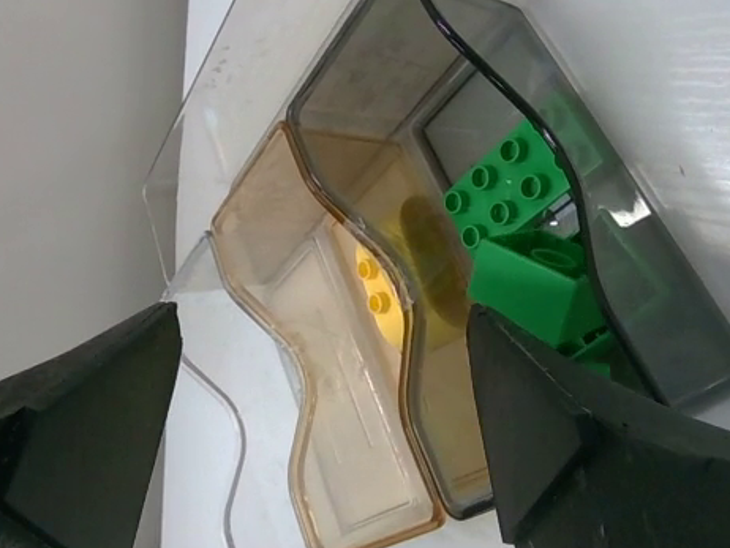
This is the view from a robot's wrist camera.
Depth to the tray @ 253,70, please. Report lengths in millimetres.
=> About 315 millimetres.
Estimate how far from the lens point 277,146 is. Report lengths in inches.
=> Approximately 9.8 inches.
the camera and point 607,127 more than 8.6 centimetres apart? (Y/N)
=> Y.
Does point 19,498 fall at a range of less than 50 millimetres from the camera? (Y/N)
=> N.
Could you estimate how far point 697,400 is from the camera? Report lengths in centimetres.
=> That's 16.7 centimetres.
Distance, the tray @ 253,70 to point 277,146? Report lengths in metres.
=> It comes to 0.087 metres.
